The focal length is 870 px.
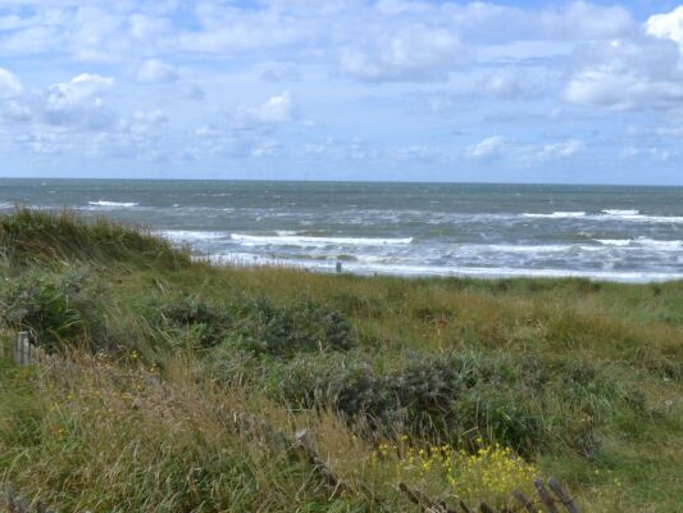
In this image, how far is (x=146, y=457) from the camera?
16.7 ft

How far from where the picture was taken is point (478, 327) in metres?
12.7

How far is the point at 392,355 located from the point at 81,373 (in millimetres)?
4369

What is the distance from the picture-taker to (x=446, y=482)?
5.36 metres

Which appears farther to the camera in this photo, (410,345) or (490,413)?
(410,345)

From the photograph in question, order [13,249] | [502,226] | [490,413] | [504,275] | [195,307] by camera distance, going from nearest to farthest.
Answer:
[490,413]
[195,307]
[13,249]
[504,275]
[502,226]

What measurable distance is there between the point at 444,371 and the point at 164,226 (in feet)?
138

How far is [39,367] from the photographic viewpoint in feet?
21.4

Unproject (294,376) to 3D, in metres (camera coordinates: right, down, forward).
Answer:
(-0.43, 1.08, 7.91)

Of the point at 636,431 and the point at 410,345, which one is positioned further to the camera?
the point at 410,345

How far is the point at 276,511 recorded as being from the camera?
15.7 feet

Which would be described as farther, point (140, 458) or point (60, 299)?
point (60, 299)

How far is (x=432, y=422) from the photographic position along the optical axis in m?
7.85

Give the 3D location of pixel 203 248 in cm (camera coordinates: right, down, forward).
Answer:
(-573, -34, 3638)

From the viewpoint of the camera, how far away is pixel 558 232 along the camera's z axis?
4577cm

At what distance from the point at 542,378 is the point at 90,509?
5899 millimetres

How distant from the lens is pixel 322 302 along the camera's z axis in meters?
13.0

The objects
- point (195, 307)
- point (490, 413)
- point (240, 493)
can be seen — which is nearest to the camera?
point (240, 493)

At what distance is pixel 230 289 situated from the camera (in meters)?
13.4

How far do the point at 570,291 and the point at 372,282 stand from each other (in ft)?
22.4

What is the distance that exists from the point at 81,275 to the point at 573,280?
15421 millimetres

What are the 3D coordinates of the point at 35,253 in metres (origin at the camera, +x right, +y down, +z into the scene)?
(-4.47, -0.05, 12.91)

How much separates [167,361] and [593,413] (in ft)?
14.3
